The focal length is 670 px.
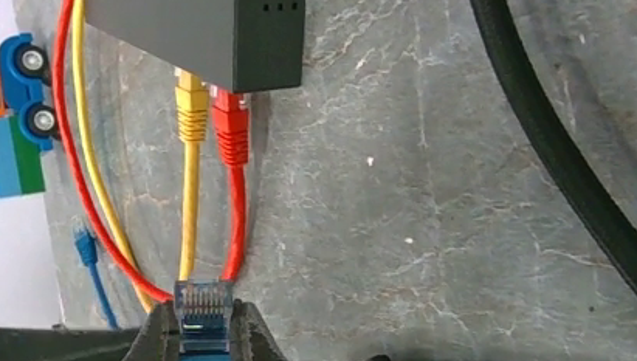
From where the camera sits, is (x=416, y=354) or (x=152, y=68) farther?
(x=152, y=68)

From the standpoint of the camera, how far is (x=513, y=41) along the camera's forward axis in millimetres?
141

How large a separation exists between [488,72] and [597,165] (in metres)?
0.033

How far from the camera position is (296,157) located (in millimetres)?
232

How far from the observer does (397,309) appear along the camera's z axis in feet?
0.651

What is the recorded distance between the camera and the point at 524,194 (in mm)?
156

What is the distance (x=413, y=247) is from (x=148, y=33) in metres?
0.141

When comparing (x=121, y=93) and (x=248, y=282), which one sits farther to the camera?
(x=121, y=93)

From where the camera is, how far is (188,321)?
0.128 meters

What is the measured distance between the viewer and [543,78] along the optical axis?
0.149 metres

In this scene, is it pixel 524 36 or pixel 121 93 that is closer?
pixel 524 36

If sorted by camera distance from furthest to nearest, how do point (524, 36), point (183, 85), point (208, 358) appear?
1. point (183, 85)
2. point (524, 36)
3. point (208, 358)

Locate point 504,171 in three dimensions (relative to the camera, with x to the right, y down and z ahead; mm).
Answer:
(41, -2, 160)

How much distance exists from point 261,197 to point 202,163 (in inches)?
2.10

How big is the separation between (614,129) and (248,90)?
0.361ft

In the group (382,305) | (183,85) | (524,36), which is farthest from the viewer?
(183,85)

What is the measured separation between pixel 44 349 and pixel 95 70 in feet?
0.895

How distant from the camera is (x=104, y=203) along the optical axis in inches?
16.61

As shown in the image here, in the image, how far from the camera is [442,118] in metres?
0.174

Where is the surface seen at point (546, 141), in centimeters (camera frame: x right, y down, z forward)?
(4.2, -0.7, 13.5)

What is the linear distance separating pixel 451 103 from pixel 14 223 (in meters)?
0.626

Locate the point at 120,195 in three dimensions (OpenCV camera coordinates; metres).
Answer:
(-0.126, 0.010, 0.411)

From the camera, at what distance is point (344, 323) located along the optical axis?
0.222 meters
